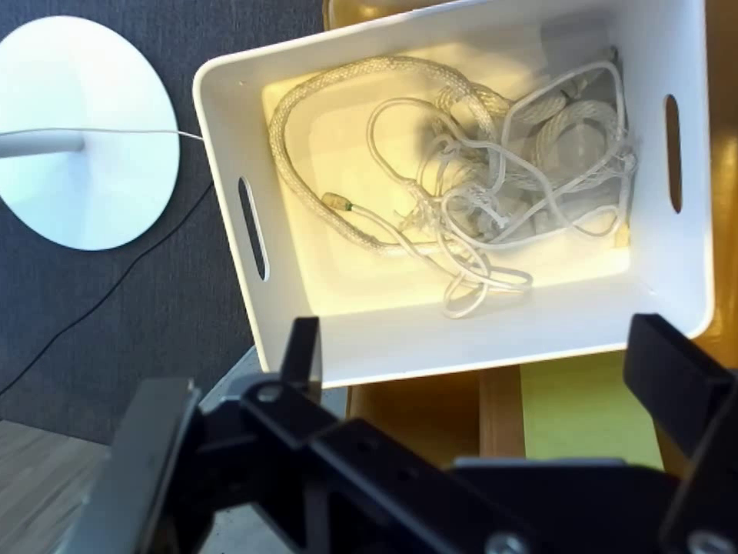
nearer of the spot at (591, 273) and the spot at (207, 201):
spot at (591, 273)
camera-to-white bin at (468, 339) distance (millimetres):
530
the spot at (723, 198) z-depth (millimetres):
556
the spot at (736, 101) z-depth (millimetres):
532
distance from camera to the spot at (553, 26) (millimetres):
550
